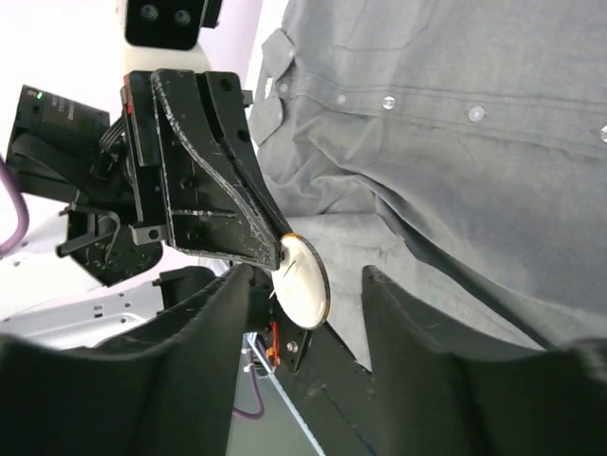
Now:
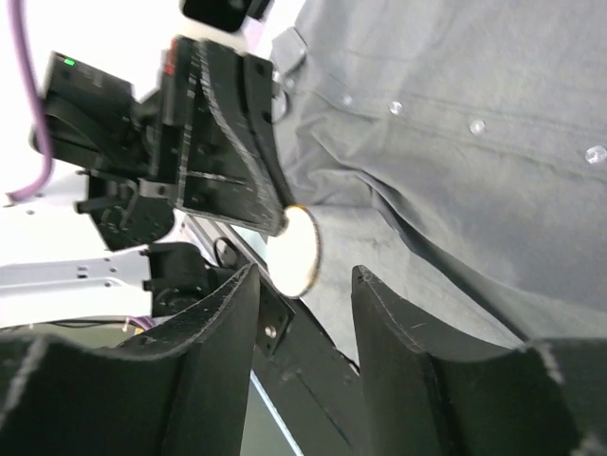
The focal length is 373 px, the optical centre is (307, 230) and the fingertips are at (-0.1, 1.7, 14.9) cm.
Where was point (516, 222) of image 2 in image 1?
[529, 219]
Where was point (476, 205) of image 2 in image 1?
[483, 202]
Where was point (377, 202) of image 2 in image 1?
[379, 207]
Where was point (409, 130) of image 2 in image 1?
[405, 125]
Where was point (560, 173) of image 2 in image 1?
[573, 157]
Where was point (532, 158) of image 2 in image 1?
[540, 143]
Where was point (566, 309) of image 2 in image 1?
[589, 319]
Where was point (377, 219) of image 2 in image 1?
[380, 227]
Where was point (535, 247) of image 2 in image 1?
[552, 246]
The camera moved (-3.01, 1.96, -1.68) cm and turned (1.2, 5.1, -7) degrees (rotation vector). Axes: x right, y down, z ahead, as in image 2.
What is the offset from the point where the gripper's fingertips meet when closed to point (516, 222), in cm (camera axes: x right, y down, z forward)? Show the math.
Same point in image 1: (529, 219)
Lens distortion: small
With the camera's turn undone = (529, 219) rotated by (-1.2, -5.1, 7) degrees = (486, 251)
Shift in x = 486 - 516 = -30 px
Pixels from centre = 486 - 307 = 179 px
Depth = (focal length × move right - pixels from centre × move ahead) / shift = (373 × (-3.01) - 179 × (-1.68)) / (-30) = (-1122.73 - (-300.72)) / (-30) = -822.01 / (-30) = 27.4 cm
Right of the camera ≈ 15.6 cm
Down from the camera ≈ -0.6 cm
Offset = (right, down, depth) - fingertips = (15.6, -0.6, 27.4) - (-0.1, 1.7, 14.9) = (15.7, -2.3, 12.5) cm
Would the fingertips close on that exact spot? no
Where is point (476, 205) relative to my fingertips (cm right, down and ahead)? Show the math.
Same point in image 1: (483, 202)
Lens distortion: small
With the camera's turn undone = (483, 202) rotated by (-1.2, -5.1, 7) degrees = (445, 230)
Shift in x = 445 - 476 = -31 px
Pixels from centre = 445 - 307 = 138 px
Depth = (focal length × move right - pixels from centre × move ahead) / shift = (373 × (-3.01) - 138 × (-1.68)) / (-31) = (-1122.73 - (-231.84)) / (-31) = -890.89 / (-31) = 28.7 cm
Right of the camera = (x - centre x) × depth / focal length = (476 - 307) × 28.7 / 373 = 13.0 cm
Down from the camera = (y - centre y) × depth / focal length = (205 - 230) × 28.7 / 373 = -1.9 cm
Offset = (right, down, depth) - fingertips = (13.0, -1.9, 28.7) - (-0.1, 1.7, 14.9) = (13.1, -3.6, 13.8) cm
Would the fingertips close on that exact spot? no
